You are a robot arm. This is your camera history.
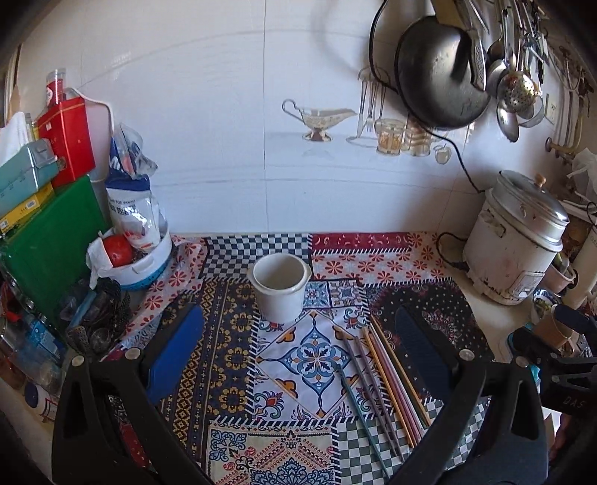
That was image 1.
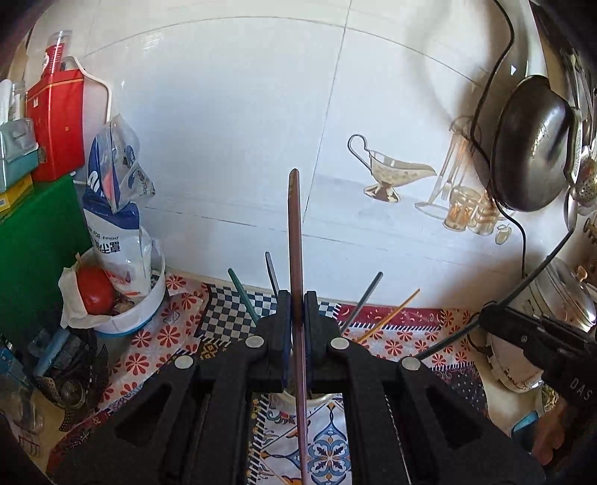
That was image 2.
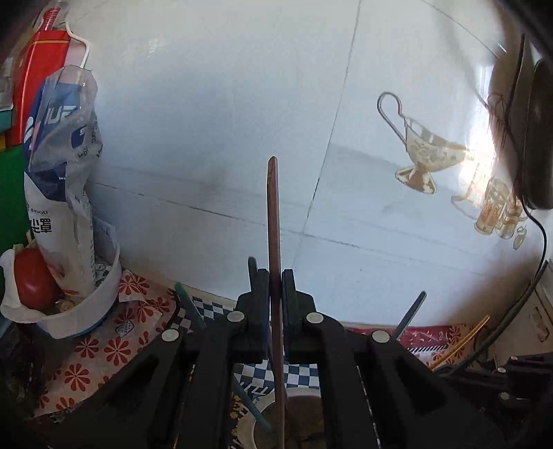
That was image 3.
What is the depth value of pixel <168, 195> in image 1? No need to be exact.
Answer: 45 cm
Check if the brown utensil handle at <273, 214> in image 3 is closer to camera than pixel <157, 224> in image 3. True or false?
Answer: True
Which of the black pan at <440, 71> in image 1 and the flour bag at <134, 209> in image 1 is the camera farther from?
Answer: The flour bag
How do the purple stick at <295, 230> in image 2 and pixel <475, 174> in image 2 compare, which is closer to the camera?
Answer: The purple stick at <295, 230> in image 2
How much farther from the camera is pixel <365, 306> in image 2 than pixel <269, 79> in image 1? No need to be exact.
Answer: 9 cm
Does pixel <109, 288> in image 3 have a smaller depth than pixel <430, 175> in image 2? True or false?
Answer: True
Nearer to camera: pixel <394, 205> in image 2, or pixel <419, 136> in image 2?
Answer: Pixel <419, 136> in image 2
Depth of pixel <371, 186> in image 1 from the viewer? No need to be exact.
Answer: 46 cm
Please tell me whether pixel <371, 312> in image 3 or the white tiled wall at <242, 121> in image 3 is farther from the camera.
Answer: Pixel <371, 312> in image 3
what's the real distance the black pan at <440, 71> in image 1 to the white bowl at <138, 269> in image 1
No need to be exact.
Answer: 63 cm
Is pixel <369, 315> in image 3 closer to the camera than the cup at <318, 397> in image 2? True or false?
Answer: False
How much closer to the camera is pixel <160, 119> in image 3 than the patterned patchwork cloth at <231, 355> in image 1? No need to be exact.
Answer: 15 cm
